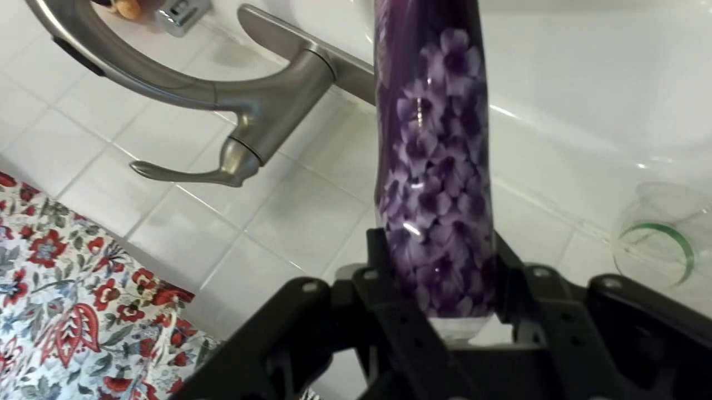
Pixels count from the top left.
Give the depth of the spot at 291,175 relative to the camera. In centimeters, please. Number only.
51.1
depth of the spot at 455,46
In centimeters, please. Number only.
13.3
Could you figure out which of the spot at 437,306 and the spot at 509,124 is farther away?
spot at 509,124
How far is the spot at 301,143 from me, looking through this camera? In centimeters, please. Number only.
52.7
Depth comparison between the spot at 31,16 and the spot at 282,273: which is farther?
spot at 31,16
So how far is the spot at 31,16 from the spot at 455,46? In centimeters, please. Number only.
74.2
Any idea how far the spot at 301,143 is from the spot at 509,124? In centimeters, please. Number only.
25.4
